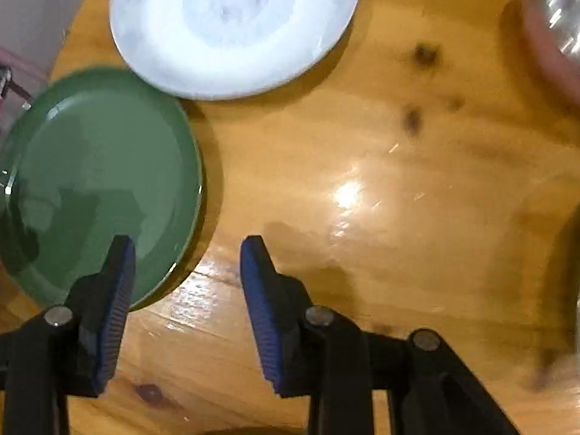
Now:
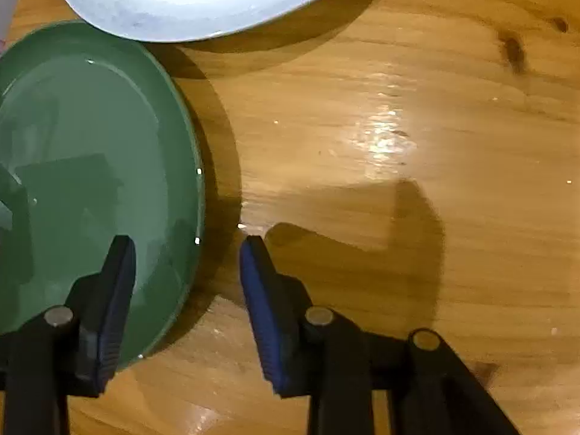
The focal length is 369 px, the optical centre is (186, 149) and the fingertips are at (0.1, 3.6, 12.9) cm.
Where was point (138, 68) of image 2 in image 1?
[165, 109]
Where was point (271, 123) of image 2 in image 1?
[248, 157]
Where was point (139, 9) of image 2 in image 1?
[169, 67]
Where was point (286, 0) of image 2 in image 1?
[266, 81]
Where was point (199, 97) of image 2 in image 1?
[202, 135]
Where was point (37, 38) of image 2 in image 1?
[85, 74]
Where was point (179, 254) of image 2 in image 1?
[171, 246]
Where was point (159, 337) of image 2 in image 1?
[148, 295]
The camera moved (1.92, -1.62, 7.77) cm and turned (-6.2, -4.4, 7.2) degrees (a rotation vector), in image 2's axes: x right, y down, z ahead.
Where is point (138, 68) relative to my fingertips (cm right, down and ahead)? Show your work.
Same point in image 1: (165, 109)
Lens distortion: small
With the camera's turn undone = (165, 109) rotated by (6.2, 4.4, -7.2) degrees = (186, 69)
Shift in x = 186 - 138 = 48 px
Pixels from centre = 186 - 186 = 0 px
Depth = (focal length × move right - pixels from centre × move ahead) / shift = (369 × 1.92 - 0 × 7.77) / 48 = (708.48 - 0) / 48 = 708.48 / 48 = 14.8 cm
Right of the camera = (x - centre x) × depth / focal length = (138 - 186) × 14.8 / 369 = -1.9 cm
Down from the camera = (y - centre y) × depth / focal length = (68 - 149) × 14.8 / 369 = -3.2 cm
Offset = (right, down, depth) - fingertips = (-1.9, -3.2, 14.8) - (0.1, 3.6, 12.9) = (-2.0, -6.8, 1.9) cm
Would the fingertips close on that exact spot? no
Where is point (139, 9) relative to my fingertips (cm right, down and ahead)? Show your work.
Same point in image 1: (169, 67)
Lens distortion: small
With the camera's turn undone = (169, 67) rotated by (6.2, 4.4, -7.2) degrees = (184, 25)
Shift in x = 184 - 139 = 45 px
Pixels from centre = 184 - 186 = -2 px
Depth = (focal length × move right - pixels from centre × move ahead) / shift = (369 × 1.92 - (-2) × 7.77) / 45 = (708.48 - (-15.54)) / 45 = 724.02 / 45 = 16.1 cm
Right of the camera ≈ -2.2 cm
Down from the camera ≈ -6.5 cm
Offset = (right, down, depth) - fingertips = (-2.2, -6.5, 16.1) - (0.1, 3.6, 12.9) = (-2.3, -10.1, 3.2) cm
Would the fingertips close on that exact spot? no
